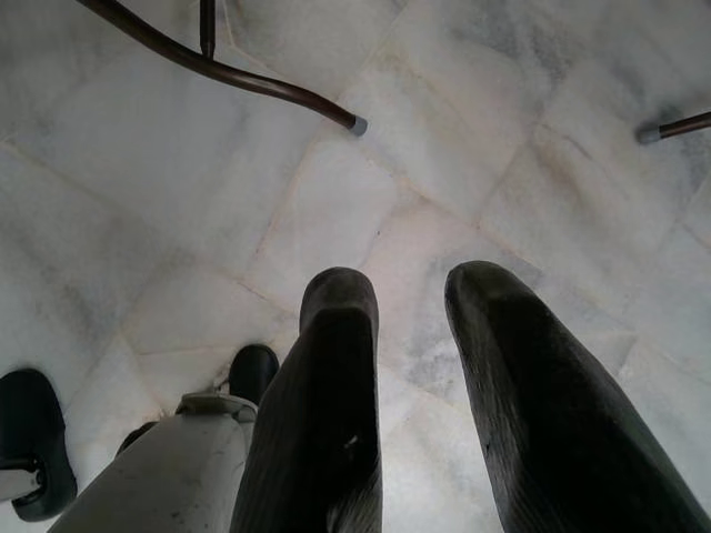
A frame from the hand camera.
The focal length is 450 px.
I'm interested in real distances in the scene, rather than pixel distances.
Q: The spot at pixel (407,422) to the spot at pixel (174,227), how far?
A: Estimated: 0.440 m.
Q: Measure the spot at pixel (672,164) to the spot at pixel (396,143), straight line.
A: roughly 0.471 m
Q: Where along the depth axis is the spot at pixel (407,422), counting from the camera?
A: Maybe 0.660 m.
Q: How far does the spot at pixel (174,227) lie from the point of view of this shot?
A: Somewhere near 0.638 m.
